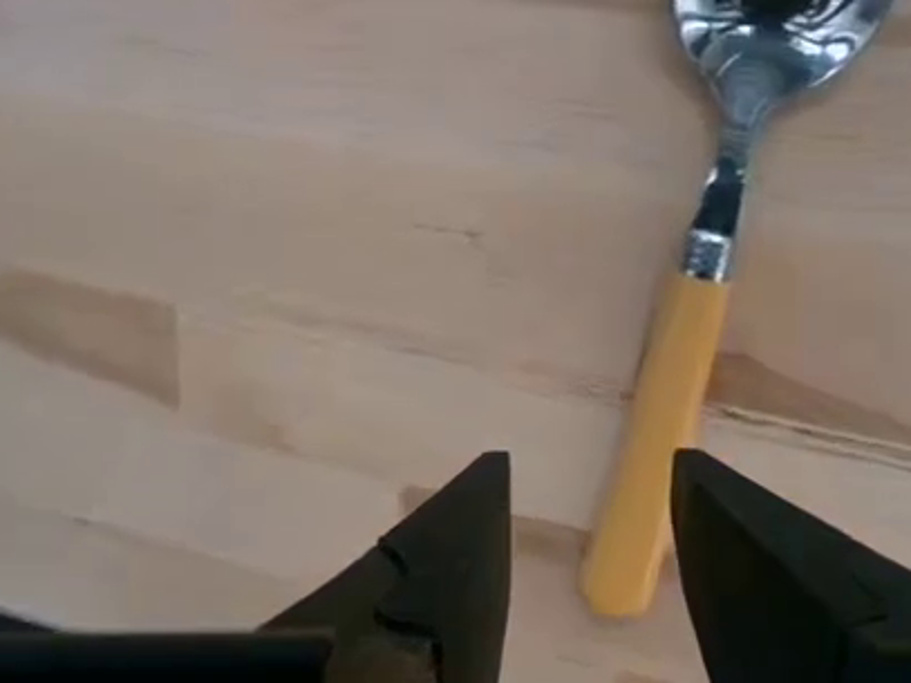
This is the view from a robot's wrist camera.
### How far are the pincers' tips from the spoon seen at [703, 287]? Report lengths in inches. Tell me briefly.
roughly 2.9 inches

